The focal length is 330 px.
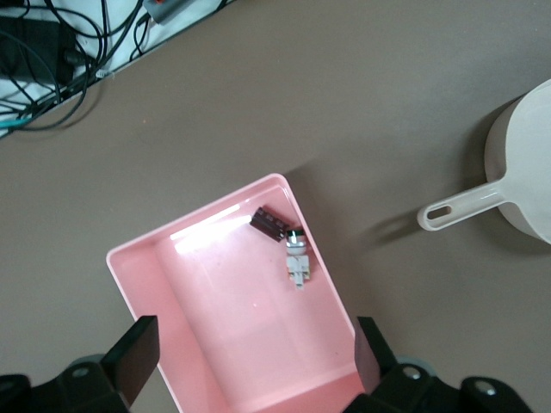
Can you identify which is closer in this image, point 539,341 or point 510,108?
point 510,108

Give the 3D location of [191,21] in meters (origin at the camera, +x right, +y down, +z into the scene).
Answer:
(-0.129, -0.281, 0.493)

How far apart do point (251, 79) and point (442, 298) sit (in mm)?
423

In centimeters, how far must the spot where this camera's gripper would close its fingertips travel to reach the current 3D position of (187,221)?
29.5

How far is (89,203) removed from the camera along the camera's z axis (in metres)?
0.510

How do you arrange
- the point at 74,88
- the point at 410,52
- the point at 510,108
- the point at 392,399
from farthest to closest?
the point at 74,88
the point at 410,52
the point at 510,108
the point at 392,399

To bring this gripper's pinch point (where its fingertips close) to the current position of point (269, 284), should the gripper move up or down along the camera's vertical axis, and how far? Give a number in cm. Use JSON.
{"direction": "down", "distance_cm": 4.8}

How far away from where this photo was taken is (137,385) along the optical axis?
129mm

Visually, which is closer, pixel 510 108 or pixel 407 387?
pixel 407 387

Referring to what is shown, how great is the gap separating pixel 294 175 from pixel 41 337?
47.4 centimetres

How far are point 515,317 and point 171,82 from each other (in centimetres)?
60.8

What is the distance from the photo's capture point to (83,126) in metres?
0.505

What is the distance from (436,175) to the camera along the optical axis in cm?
47.5

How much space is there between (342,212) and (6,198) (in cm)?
52.1

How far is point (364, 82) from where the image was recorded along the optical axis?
475 mm

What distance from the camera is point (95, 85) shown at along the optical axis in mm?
502

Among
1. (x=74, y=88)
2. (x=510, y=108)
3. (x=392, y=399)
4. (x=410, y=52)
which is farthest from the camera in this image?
(x=74, y=88)

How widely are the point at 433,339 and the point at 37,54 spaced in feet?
2.338

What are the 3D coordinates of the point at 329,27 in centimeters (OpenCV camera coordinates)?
(7.3, -26.3, 47.5)

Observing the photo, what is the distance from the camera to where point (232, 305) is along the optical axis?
0.503 metres

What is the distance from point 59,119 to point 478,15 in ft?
2.066

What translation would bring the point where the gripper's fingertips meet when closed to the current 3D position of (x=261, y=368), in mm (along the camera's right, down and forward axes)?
(-15, 179, 340)

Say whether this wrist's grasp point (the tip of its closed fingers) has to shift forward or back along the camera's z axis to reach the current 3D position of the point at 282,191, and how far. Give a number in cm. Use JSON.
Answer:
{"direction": "forward", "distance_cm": 32.3}

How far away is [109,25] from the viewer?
0.504m

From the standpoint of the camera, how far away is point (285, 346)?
50.0 centimetres

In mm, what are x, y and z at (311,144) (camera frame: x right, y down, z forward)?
(48, -96, 484)

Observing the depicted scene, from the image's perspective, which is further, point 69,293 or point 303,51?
point 69,293
